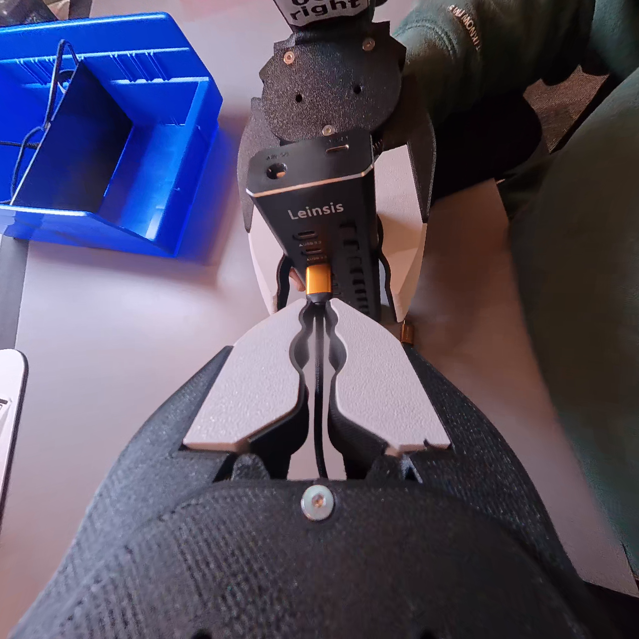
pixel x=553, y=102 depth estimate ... 108.7 centimeters
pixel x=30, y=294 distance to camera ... 33.5 centimeters
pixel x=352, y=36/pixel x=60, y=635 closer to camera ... pixel x=60, y=635
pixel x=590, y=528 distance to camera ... 19.4 centimeters
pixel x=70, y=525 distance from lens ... 25.9 centimeters
